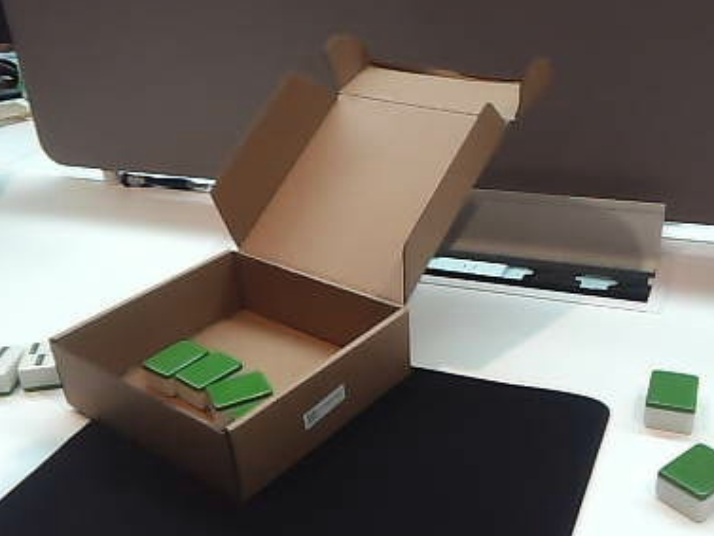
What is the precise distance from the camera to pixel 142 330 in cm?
71.1

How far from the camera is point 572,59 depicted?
0.81 meters

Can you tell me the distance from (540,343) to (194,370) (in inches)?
11.14

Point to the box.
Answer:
[150, 391]

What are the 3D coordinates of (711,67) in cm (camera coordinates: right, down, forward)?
(31.5, -17.8, 77.0)

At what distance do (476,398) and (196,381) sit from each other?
21.3 cm

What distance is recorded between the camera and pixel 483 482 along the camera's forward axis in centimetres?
56.2

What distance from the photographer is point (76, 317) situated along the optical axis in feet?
2.67

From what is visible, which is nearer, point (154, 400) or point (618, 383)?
point (154, 400)

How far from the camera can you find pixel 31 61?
3.560 feet

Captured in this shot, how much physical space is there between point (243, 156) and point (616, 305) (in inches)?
13.89

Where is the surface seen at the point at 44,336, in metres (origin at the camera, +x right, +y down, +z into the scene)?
(-0.284, 0.062, 0.788)

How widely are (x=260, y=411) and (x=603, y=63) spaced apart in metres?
0.48

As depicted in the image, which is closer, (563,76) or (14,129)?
(563,76)

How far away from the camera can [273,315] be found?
766 millimetres

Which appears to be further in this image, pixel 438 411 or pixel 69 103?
pixel 69 103

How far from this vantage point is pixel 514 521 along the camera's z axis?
20.79 inches

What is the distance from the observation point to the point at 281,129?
2.553ft
